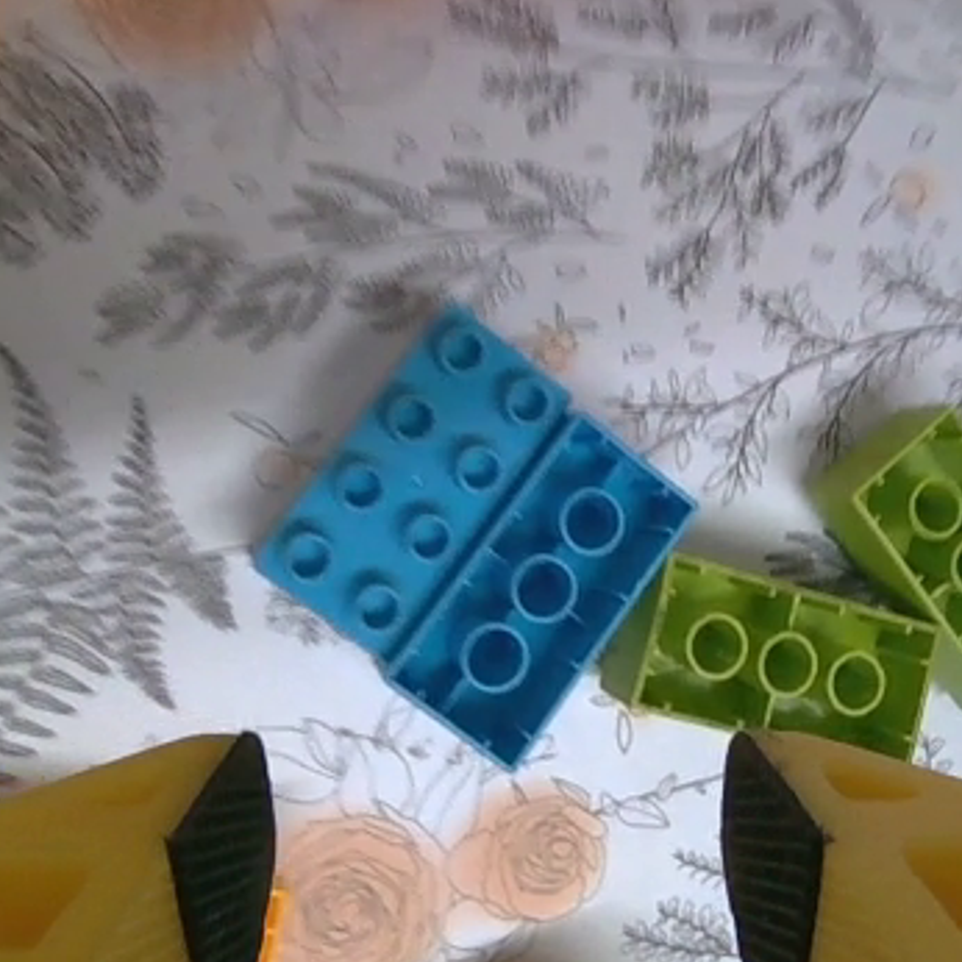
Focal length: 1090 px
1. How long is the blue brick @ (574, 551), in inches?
Around 2.5 inches, longest side.
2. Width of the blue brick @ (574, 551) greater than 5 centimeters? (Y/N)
N
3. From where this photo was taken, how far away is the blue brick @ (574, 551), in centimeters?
Close to 21.4 centimeters.
